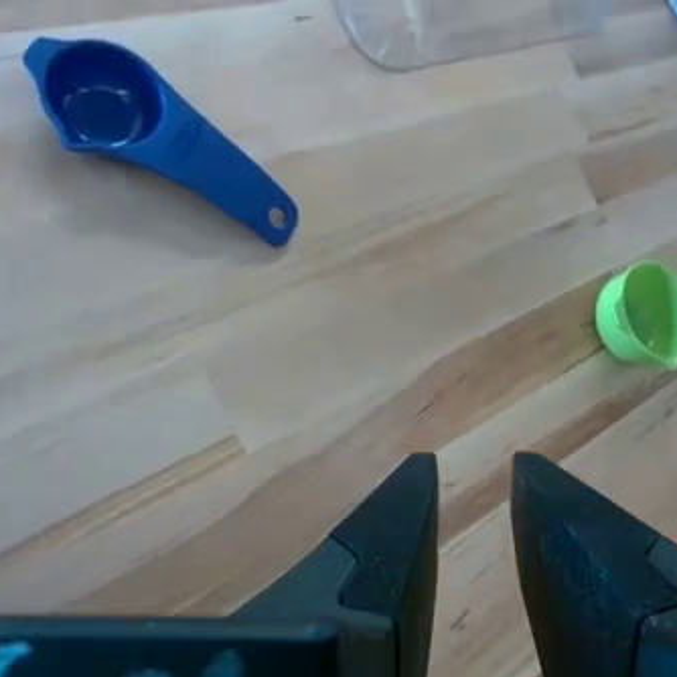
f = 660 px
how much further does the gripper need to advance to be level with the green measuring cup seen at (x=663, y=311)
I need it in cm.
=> Approximately 33.5 centimetres.
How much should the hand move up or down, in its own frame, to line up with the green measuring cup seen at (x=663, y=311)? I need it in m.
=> Move the gripper 0.059 metres down.
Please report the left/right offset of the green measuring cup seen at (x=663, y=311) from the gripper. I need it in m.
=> 0.152 metres to the right, approximately.
